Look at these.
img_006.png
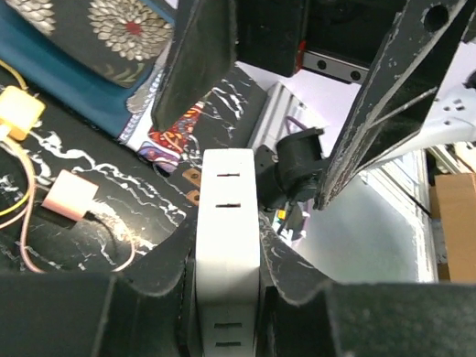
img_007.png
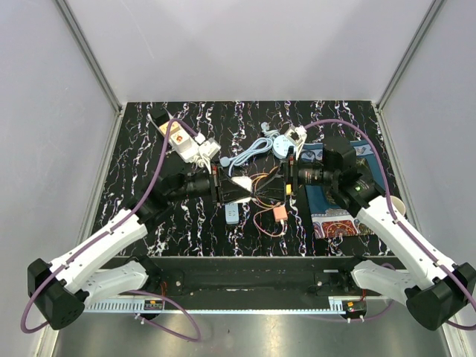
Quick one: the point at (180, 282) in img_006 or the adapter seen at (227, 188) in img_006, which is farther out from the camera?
The adapter seen at (227, 188) in img_006
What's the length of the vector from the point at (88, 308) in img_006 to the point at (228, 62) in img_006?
Approximately 194 mm
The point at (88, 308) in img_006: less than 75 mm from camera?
Yes
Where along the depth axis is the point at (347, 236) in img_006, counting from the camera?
Approximately 711 mm
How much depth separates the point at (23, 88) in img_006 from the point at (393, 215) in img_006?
Approximately 450 mm
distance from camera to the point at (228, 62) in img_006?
Approximately 211 mm
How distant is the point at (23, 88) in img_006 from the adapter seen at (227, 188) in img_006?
Approximately 416 mm
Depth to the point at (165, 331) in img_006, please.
Approximately 62 mm
